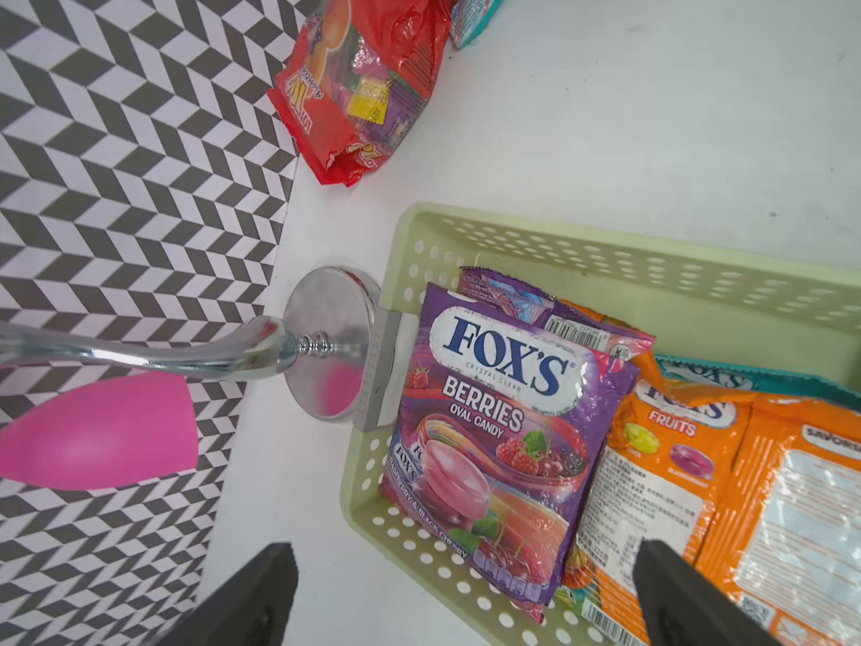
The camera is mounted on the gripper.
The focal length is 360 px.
<question>Which one's closer to the fingers, the purple candy bag at x=510, y=398 or the red bag at x=349, y=95?</question>
<answer>purple candy bag</answer>
<question>Suppose you drive the end effector forward by 6cm. Would you still come up short of the orange bag at x=816, y=548?</question>
<answer>No.</answer>
<question>Is the orange bag at x=816, y=548 leftward or rightward of the gripper?</question>
<answer>right</answer>
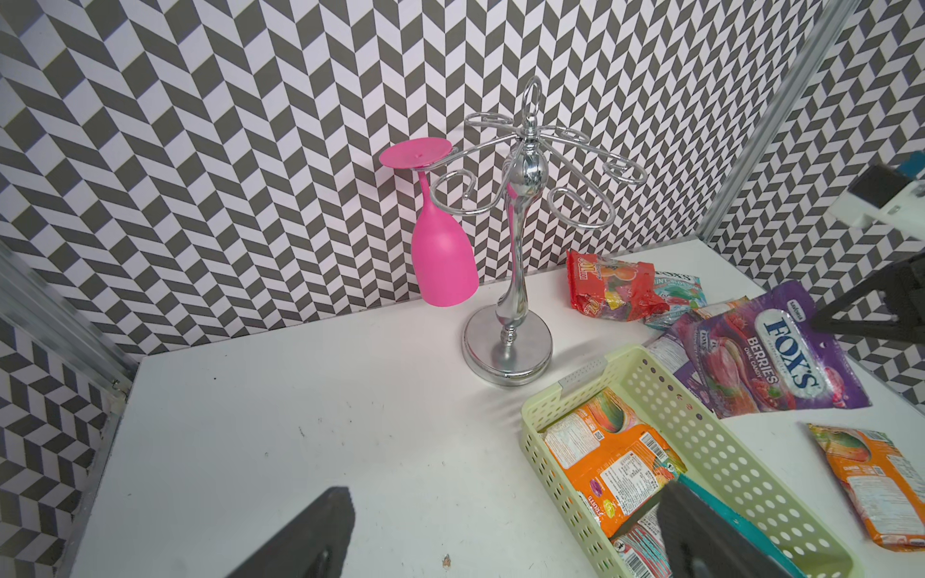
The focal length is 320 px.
<question>Suppose you drive the end effector forward by 10cm. Would you still come up short of the orange candy bag at x=618, y=462?</question>
<answer>Yes.</answer>
<question>Is the basket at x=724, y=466 leftward or rightward of the gripper?</question>
<answer>right</answer>
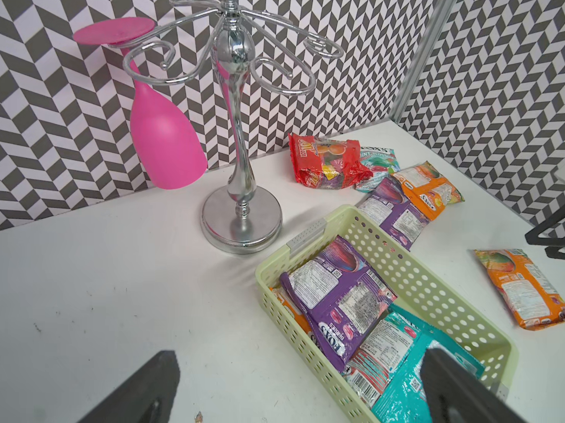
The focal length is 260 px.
<question>Suppose you drive the end effector forward by 10cm. Would you still come up short of the pale-green basket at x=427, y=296?</question>
<answer>Yes.</answer>
<question>Is the pale-green basket leftward or rightward of the gripper?</question>
<answer>right</answer>
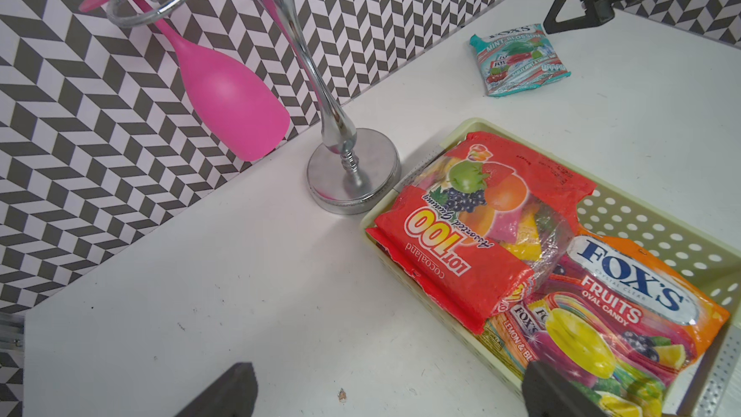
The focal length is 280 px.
<question>Suppose you drive the end effector forward by 9cm. Would you still come up short of the red bag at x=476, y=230?</question>
<answer>Yes.</answer>
<question>Is the red bag leftward or rightward of the gripper?</question>
<answer>right</answer>
